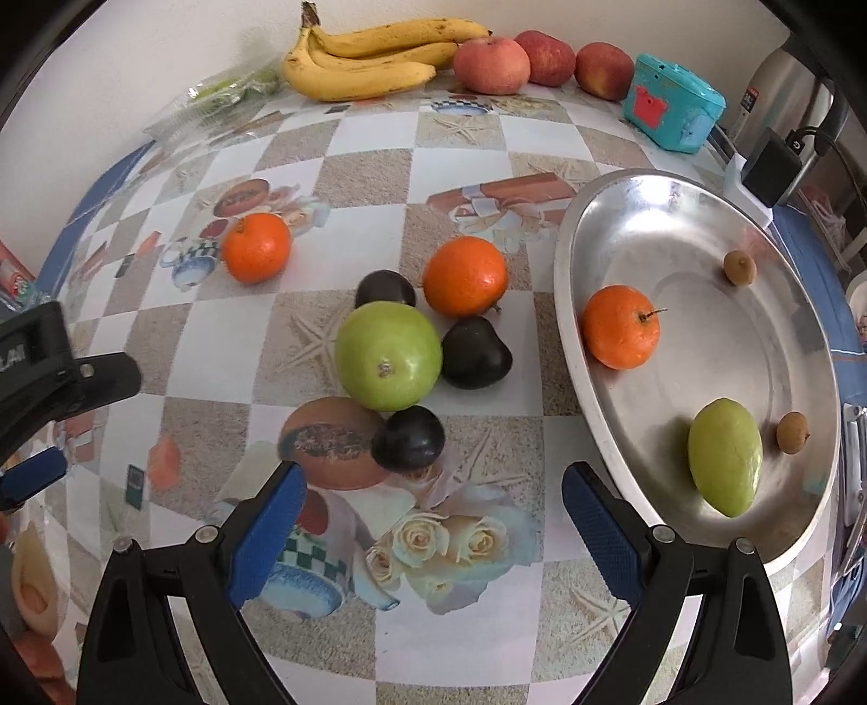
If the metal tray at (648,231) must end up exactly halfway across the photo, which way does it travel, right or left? left
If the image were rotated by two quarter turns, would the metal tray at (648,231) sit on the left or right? left
